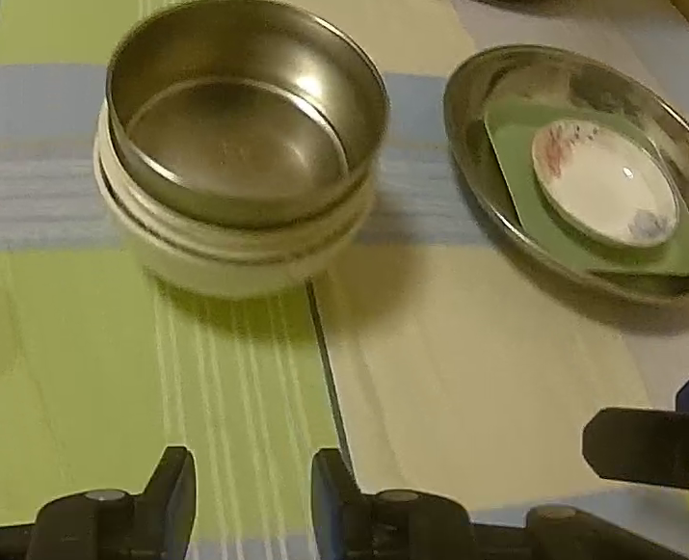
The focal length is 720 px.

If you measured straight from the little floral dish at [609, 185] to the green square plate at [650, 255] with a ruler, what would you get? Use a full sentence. The little floral dish at [609, 185] and the green square plate at [650, 255] sit about 2.2 inches from each other.
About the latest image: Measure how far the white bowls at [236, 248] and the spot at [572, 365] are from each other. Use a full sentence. Taking depth into account, the white bowls at [236, 248] and the spot at [572, 365] are 7.7 inches apart.
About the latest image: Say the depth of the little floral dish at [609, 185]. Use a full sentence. Along the camera's viewing axis, the little floral dish at [609, 185] is 17.5 inches out.
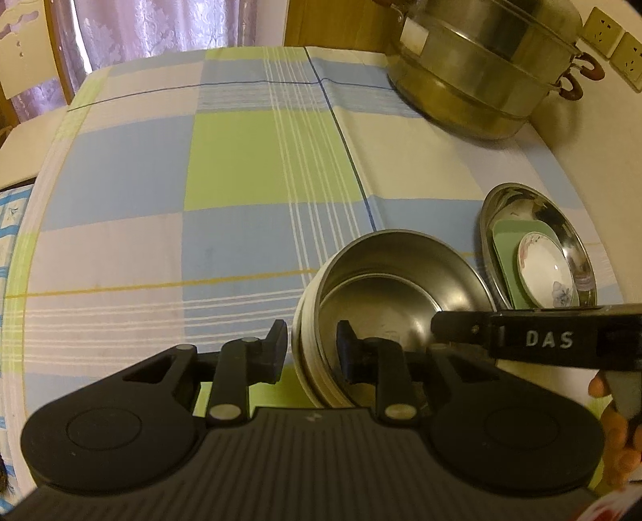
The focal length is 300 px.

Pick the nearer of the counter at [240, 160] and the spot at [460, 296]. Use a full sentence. Out of the counter at [240, 160] and the spot at [460, 296], closest to the camera is the spot at [460, 296].
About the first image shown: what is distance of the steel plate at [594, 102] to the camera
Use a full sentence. The steel plate at [594, 102] is at a depth of 18.9 inches.
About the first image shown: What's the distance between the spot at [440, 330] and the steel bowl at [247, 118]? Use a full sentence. The spot at [440, 330] and the steel bowl at [247, 118] are 5.5 inches apart.
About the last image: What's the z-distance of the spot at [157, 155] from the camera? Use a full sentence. Relative to the camera, the spot at [157, 155] sits at a depth of 11.2 inches.
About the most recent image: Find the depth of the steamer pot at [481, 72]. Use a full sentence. The steamer pot at [481, 72] lies at roughly 10.8 inches from the camera.
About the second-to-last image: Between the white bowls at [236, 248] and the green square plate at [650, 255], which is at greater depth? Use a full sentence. Between the white bowls at [236, 248] and the green square plate at [650, 255], the object deeper in the scene is the green square plate.
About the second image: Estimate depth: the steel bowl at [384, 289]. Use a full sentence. The camera is separated from the steel bowl at [384, 289] by 7.6 inches.
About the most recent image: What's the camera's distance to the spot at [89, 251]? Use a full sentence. Seen from the camera, the spot at [89, 251] lies at a depth of 8.8 inches.
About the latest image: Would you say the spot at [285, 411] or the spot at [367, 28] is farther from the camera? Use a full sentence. Between the spot at [285, 411] and the spot at [367, 28], the greater distance from the camera belongs to the spot at [367, 28].
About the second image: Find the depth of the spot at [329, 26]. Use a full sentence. From where the picture was taken, the spot at [329, 26] is about 16.2 inches away.
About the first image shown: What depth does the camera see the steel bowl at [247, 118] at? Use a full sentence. Along the camera's viewing axis, the steel bowl at [247, 118] is 12.6 inches out.
